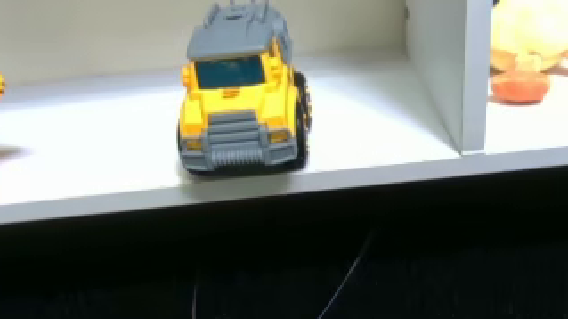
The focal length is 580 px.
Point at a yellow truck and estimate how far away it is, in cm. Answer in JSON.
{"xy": [246, 109], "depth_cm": 24.7}
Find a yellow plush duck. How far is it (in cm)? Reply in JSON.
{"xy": [540, 4], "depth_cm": 33.3}
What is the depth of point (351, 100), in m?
0.365
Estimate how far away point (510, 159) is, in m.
0.298
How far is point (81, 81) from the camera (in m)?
0.446
